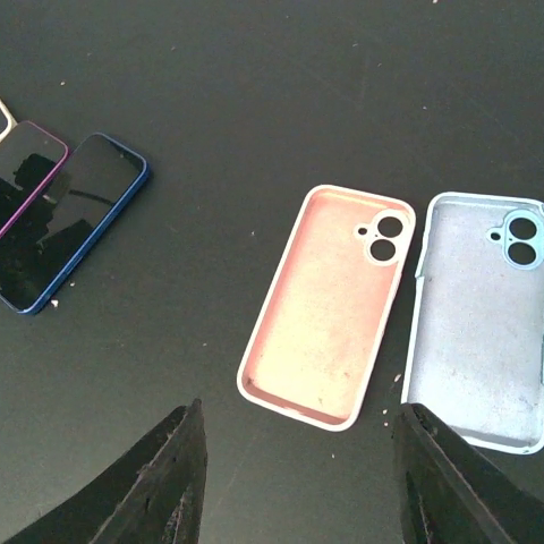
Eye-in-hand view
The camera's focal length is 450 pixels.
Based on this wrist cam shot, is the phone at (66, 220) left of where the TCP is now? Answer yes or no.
Yes
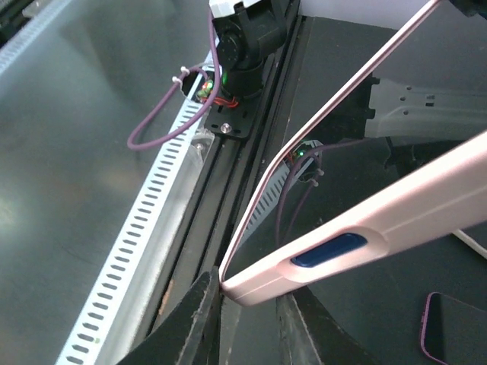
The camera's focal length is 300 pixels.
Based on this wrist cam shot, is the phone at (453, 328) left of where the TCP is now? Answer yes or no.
No
